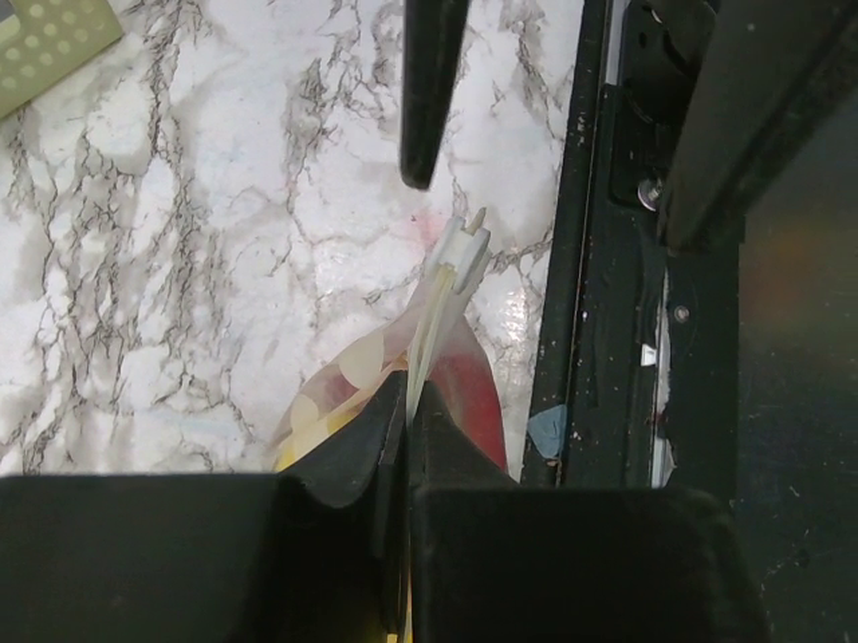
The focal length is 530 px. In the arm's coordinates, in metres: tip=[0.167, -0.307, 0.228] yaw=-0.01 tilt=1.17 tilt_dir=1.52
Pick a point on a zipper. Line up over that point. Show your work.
Zipper: at (455, 275)
Going straight down, the gripper lands at: (410, 394)
Error right in the picture ≈ 0.008 m
Error up in the picture ≈ 0.018 m
Picture right, in the arm's axes = (cos(yaw), sin(yaw)) = (cos(-0.01), sin(-0.01)) = (1.000, -0.010)
Picture up, in the arm's axes = (-sin(yaw), cos(yaw)) = (0.010, 1.000)
Move = error right × picture right + error up × picture up = 0.008 × (1.000, -0.010) + 0.018 × (0.010, 1.000) = (0.008, 0.018) m
Target = tip + move = (0.167, -0.307) + (0.008, 0.018) = (0.175, -0.289) m
Length of the move = √(0.008² + 0.018²) = 0.01970 m
Lined up before moving (within 0.02 m)? 0.01970 < 0.02, so yes
